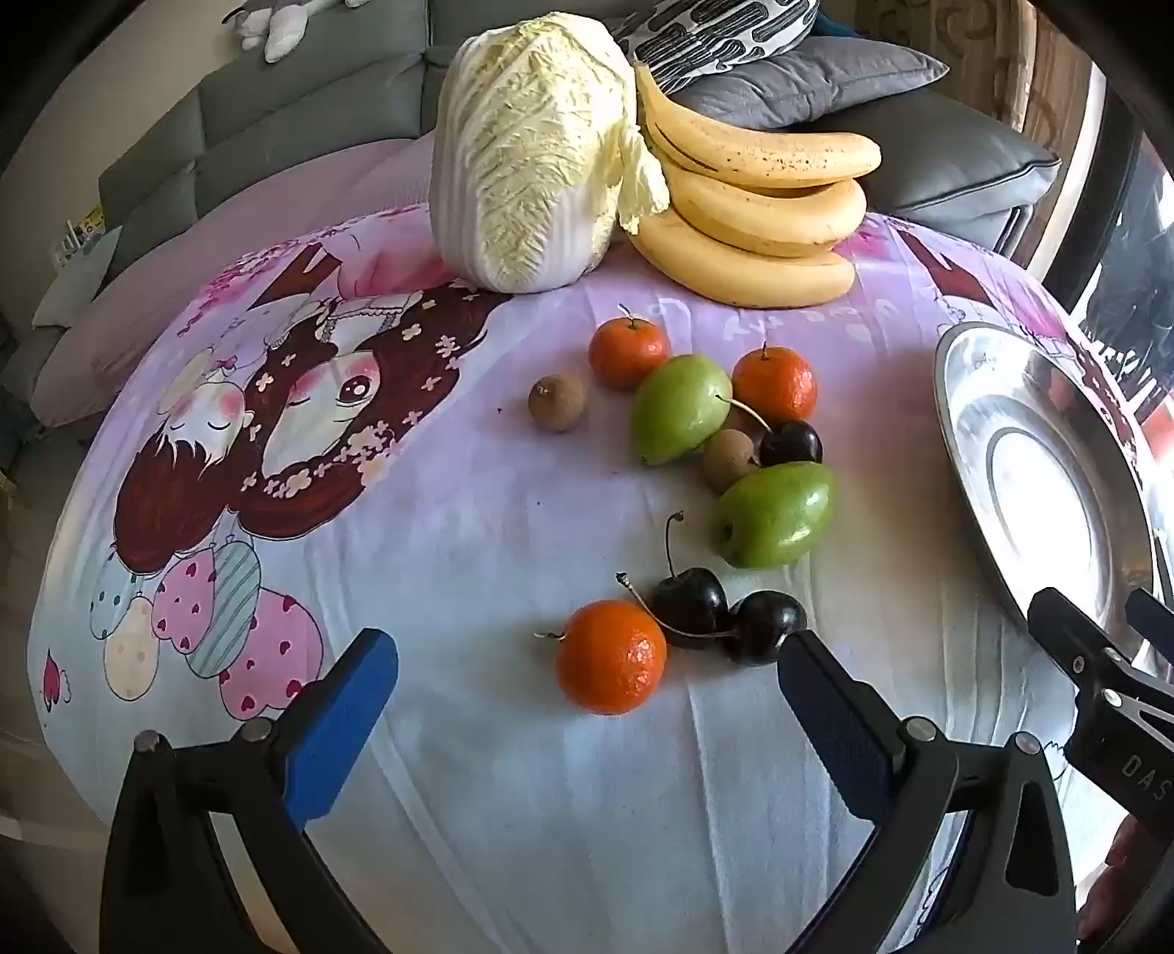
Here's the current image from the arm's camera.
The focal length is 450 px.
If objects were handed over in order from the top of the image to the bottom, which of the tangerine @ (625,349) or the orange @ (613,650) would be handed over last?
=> the orange
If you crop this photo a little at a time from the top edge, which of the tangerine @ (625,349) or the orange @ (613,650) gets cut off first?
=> the tangerine
